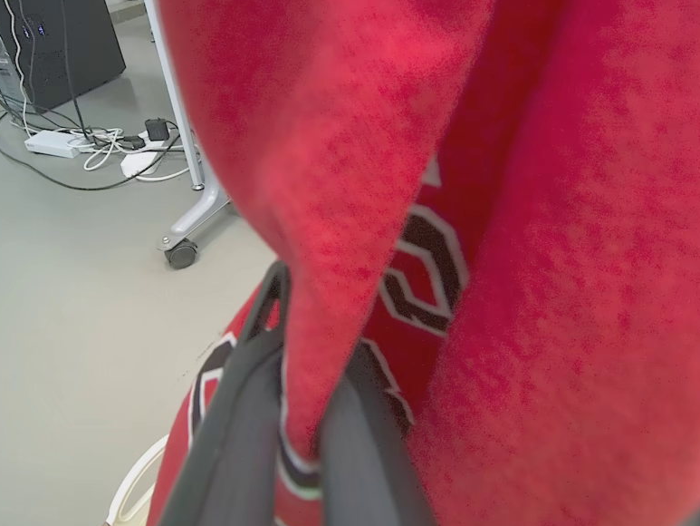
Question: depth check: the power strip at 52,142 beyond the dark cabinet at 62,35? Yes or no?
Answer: No

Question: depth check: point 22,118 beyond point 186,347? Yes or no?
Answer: Yes

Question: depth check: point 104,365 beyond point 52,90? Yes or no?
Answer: No

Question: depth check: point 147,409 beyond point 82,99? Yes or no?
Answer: No

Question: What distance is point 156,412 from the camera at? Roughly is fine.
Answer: About 0.6 metres

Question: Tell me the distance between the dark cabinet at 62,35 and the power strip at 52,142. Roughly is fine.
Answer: About 0.5 metres

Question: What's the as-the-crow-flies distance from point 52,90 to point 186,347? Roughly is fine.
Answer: About 1.4 metres

